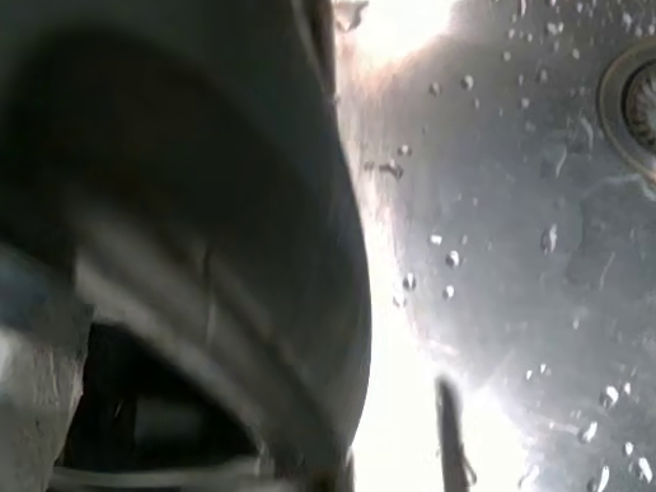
**Question:** How far off is the point at (533,276) from whoever took this picture?
1: 295 mm
2: 488 mm
3: 108 mm
4: 178 mm
**Answer:** 2: 488 mm

**Question:** Okay, the point at (463,476) versus the point at (510,104): which one's closer to the camera?
1: the point at (510,104)
2: the point at (463,476)
**Answer:** 2: the point at (463,476)

**Question:** How far does the point at (539,90) lie from the point of view of this shot?
1: 1033 mm
2: 275 mm
3: 532 mm
**Answer:** 3: 532 mm

**Question:** I'd like the distance from the camera to the point at (591,165).
1: 2135 mm
2: 4360 mm
3: 1045 mm
4: 512 mm
**Answer:** 4: 512 mm

